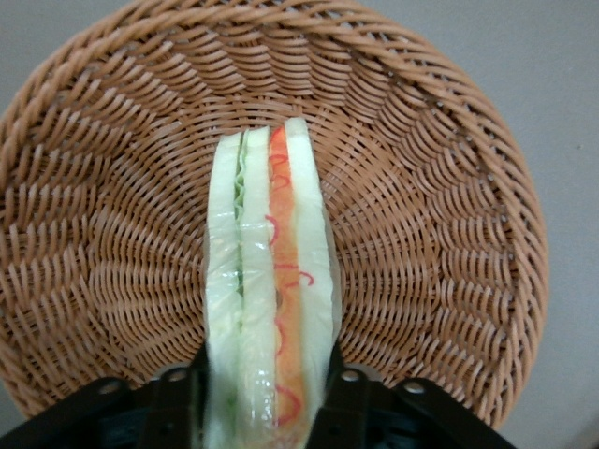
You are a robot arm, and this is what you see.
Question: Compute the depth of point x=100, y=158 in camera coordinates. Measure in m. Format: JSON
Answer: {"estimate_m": 0.207}

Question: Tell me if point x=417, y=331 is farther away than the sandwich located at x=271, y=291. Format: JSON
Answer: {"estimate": true}

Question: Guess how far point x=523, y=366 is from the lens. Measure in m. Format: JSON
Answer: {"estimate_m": 0.180}

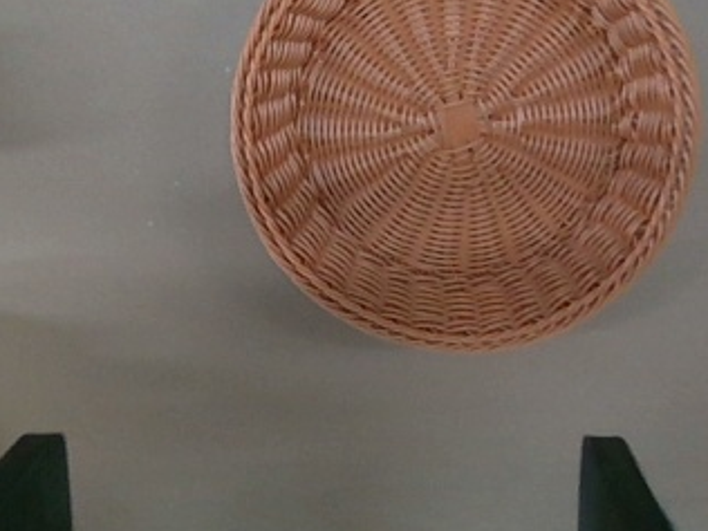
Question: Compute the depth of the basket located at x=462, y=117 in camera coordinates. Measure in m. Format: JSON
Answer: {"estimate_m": 0.575}

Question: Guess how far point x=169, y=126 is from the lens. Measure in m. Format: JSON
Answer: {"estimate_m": 0.604}

